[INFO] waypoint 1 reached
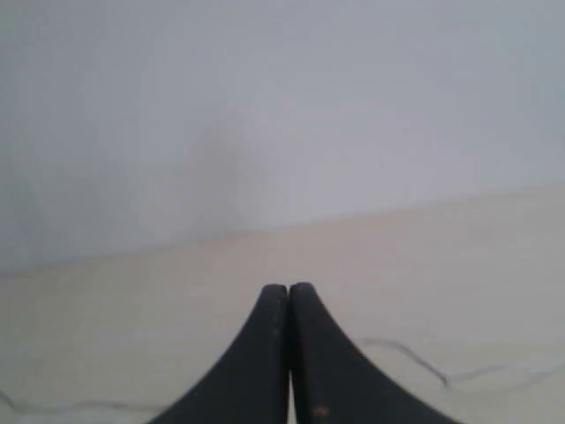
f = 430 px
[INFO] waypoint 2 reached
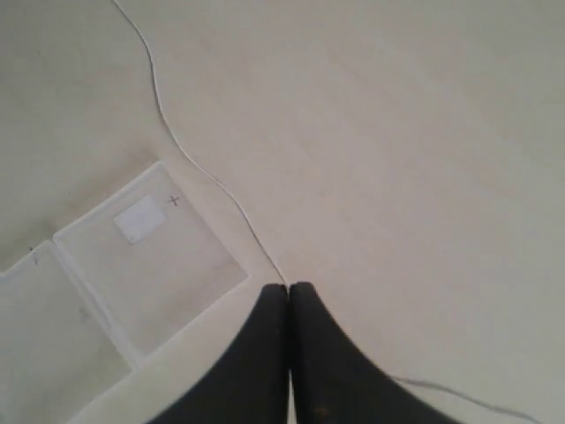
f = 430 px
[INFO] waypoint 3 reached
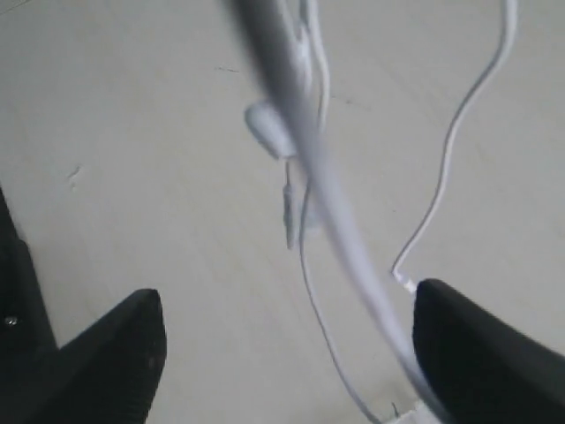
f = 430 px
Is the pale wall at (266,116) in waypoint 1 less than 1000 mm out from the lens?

Yes

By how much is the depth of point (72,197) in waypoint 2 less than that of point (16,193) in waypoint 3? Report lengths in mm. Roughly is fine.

123 mm

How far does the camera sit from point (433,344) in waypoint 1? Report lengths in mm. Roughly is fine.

Roughly 399 mm

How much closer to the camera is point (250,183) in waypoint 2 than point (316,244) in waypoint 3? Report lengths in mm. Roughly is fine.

60 mm

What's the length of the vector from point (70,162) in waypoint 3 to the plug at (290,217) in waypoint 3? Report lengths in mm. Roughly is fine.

Roughly 241 mm

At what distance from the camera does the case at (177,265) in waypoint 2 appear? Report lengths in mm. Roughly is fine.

Roughly 316 mm

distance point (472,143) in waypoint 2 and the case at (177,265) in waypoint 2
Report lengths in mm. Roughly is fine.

Roughly 247 mm

